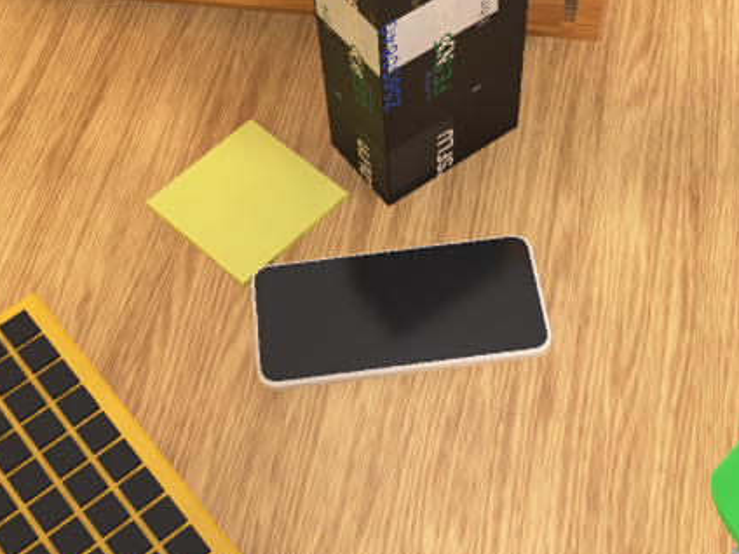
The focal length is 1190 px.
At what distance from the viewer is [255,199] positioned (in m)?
0.670

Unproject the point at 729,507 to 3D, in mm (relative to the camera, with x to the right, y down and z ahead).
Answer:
(80, 51, 264)

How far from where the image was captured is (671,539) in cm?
56.0

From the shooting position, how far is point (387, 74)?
57.7cm

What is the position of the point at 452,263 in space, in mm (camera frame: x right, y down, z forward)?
(44, -7, 637)

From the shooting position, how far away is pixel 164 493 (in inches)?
22.48

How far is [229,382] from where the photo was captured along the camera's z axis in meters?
0.616

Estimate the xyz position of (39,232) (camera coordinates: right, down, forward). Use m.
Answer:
(-0.184, -0.025, 0.671)

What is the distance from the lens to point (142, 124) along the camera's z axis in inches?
27.91

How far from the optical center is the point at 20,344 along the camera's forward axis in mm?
616

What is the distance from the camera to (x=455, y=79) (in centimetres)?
61.7

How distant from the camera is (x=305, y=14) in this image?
749 millimetres
